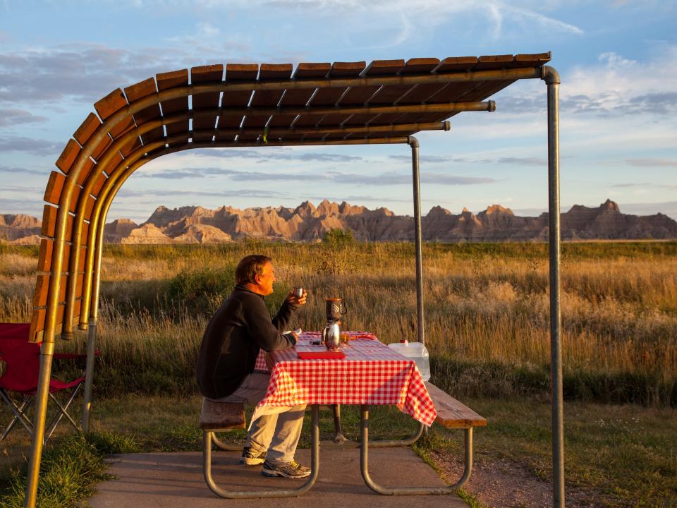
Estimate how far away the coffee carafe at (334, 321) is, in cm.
408.8
